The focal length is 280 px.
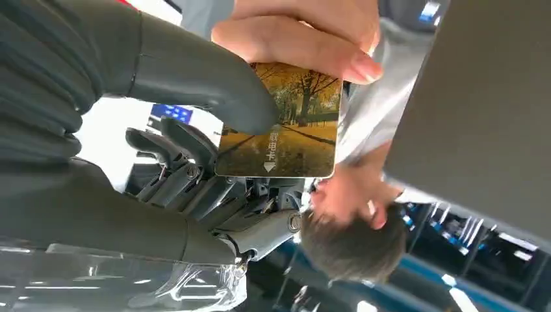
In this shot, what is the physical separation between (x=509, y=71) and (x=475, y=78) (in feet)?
0.059

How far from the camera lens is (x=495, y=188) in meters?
0.138

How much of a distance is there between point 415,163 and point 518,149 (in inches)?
2.03

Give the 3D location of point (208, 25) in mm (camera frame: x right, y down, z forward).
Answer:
(-290, -571, 1200)

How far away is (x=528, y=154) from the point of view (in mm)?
140

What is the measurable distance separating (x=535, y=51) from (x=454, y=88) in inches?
1.91

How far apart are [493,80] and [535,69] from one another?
0.023m

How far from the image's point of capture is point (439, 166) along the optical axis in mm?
143

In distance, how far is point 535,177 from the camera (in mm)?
137

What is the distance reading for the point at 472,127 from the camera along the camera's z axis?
14.7cm

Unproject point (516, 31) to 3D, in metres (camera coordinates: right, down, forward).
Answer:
(0.136, -0.072, 0.158)

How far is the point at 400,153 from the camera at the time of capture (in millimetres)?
148

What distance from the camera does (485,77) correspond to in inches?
6.05

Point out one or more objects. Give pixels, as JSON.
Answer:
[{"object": "card", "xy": [282, 123]}]

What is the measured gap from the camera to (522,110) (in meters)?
0.146
